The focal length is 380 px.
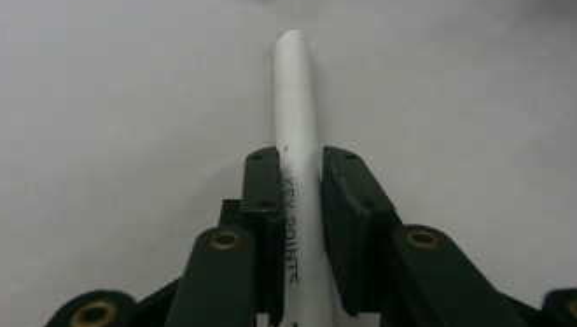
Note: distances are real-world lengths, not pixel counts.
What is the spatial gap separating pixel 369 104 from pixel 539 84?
0.207 ft

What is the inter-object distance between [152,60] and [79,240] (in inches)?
2.86

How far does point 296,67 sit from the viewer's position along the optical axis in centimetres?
12.7

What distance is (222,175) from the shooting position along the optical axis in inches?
4.71

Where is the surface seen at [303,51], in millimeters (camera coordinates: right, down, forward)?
(5, -40, 136)

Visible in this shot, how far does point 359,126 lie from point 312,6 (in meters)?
0.064

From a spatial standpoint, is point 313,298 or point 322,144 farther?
point 322,144

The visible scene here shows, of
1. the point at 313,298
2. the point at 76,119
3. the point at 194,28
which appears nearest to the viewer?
the point at 313,298

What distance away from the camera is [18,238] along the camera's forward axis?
10.8 cm

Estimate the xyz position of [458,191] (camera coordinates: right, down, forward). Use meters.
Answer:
(0.052, 0.008, 0.119)

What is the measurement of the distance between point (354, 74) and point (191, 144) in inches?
2.56

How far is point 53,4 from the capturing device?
0.522 ft

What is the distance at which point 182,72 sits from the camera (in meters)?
0.141

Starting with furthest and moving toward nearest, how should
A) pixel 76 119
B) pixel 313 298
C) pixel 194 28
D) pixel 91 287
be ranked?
pixel 194 28 → pixel 76 119 → pixel 91 287 → pixel 313 298

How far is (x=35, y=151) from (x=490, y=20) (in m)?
0.180

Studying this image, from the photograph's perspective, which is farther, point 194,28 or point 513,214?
point 194,28

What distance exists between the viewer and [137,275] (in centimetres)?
10.4

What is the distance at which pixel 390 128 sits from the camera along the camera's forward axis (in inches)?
5.13

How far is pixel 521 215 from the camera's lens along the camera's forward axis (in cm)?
11.6

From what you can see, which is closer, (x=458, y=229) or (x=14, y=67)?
(x=458, y=229)

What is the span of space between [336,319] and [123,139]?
0.088 metres

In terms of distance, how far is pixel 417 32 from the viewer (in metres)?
0.154

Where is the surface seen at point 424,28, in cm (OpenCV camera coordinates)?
(5.5, -5.5, 15.5)
